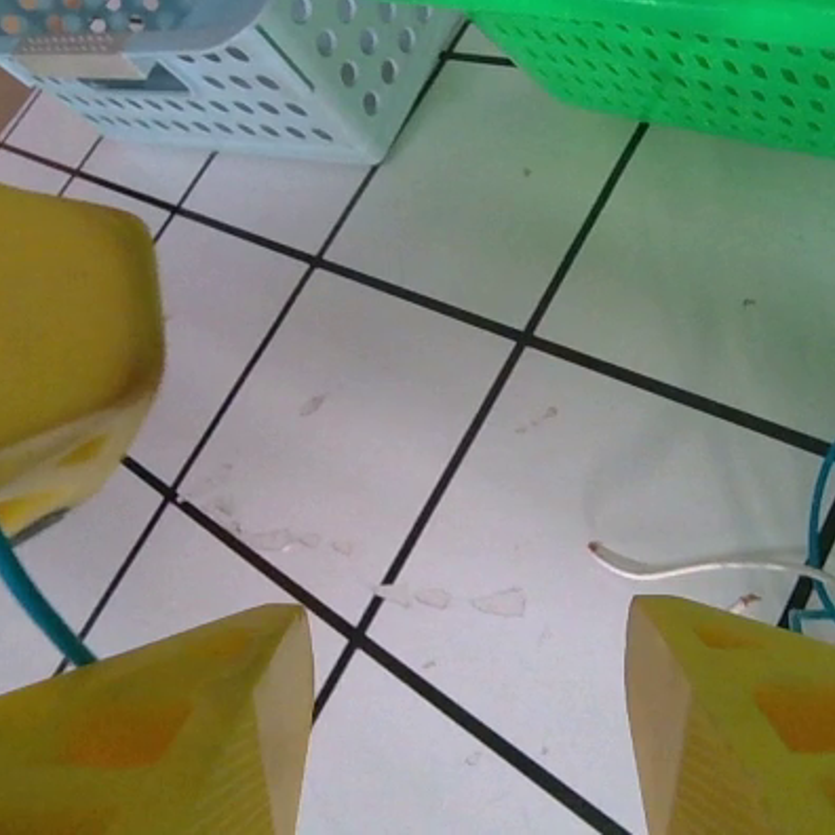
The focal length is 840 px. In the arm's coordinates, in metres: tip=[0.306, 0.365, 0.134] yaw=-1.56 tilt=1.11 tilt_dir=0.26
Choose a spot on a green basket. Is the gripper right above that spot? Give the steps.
Green basket: at (827, 13)
Spot straight below the gripper: (713, 762)
Error right in the image: about 0.061 m
Error up in the image: about 0.096 m
Image right, in the arm's axes = (cos(yaw), sin(yaw)) = (cos(-1.56), sin(-1.56)) = (0.011, -1.000)
Image up, in the arm's axes = (-sin(yaw), cos(yaw)) = (1.000, 0.011)
Move = error right * image right + error up * image up = 0.061 * (0.011, -1.000) + 0.096 * (1.000, 0.011) = (0.097, -0.060) m
Target = tip + move = (0.306, 0.365) + (0.097, -0.060) = (0.403, 0.305) m
Distance to move = sqrt(0.097^2 + (-0.060)^2) = 0.114 m
Lined up (within 0.02 m)? 0.114 >= 0.02, so no
